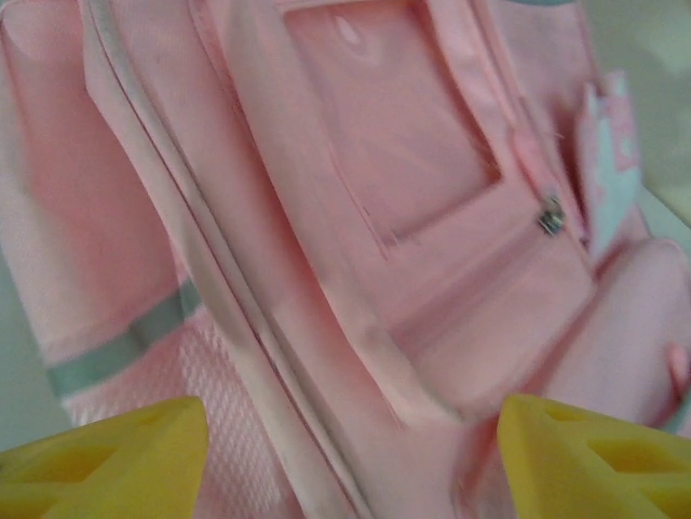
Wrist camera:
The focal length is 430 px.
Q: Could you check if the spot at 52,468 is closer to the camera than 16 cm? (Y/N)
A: Y
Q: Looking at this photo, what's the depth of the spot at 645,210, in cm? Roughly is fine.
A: 54 cm
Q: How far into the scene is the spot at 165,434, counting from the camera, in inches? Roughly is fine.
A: 3 in
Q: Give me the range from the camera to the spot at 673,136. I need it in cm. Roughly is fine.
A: 47 cm
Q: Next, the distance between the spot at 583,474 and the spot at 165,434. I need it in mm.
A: 69 mm
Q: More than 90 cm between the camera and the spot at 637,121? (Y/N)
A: N
